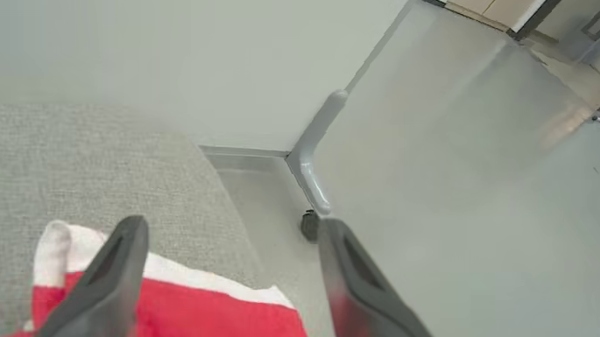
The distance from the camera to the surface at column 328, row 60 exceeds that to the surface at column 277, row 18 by 110 mm.
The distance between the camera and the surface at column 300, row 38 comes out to 685 mm.
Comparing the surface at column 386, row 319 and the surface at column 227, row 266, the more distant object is the surface at column 227, row 266.
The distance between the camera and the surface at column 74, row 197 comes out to 216 mm.
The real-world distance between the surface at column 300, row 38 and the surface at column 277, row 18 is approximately 59 mm.
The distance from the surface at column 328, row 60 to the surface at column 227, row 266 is 559 mm.
